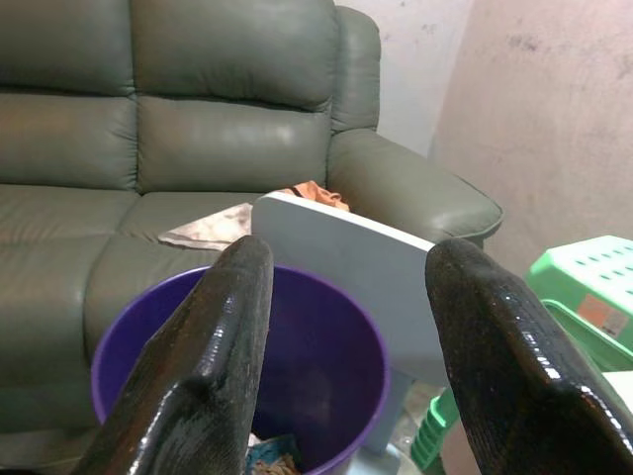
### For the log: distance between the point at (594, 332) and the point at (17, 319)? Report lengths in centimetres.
approximately 89.2 cm

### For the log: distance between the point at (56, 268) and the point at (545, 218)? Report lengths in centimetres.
approximately 112.4 cm

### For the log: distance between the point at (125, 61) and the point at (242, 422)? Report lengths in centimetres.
approximately 112.9 cm

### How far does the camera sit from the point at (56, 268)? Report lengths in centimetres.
approximately 70.3 cm

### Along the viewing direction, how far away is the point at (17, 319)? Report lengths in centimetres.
approximately 64.2 cm

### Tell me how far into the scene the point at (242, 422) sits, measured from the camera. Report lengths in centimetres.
approximately 7.0 cm

